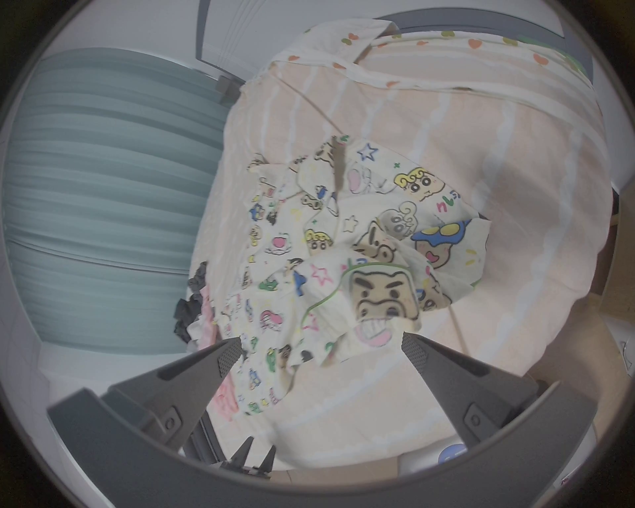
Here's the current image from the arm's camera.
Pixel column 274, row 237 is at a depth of 0.307m.
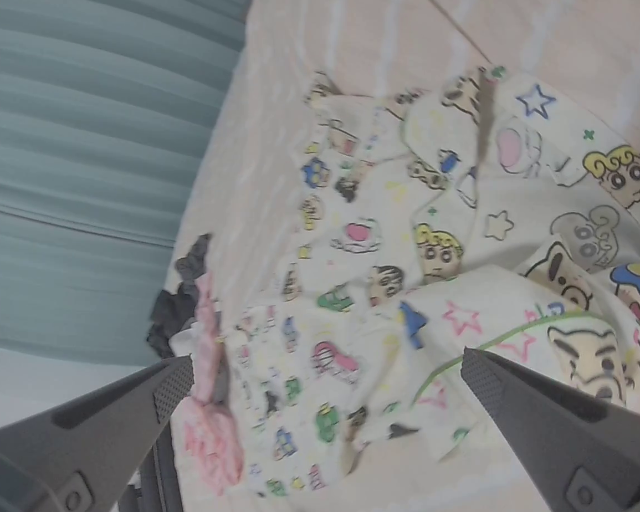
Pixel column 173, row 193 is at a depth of 1.536m.
